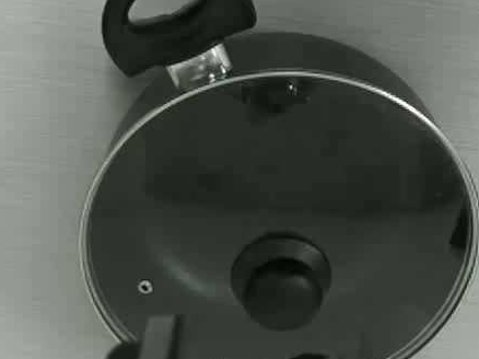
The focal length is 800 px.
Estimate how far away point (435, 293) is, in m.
0.522
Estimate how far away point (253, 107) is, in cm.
45.8
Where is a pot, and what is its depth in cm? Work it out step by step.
Position in the image: (281, 216)
Edges: (117, 129), (454, 307)
Size in pixels = sqrt((454 - 117)^2 + (307 - 129)^2) = 381 px
Actual size: about 24.2 cm
Depth = focal length * actual size / size in pixels = 800 * 24.2 / 381 = 50.8 cm
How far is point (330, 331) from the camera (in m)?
0.567
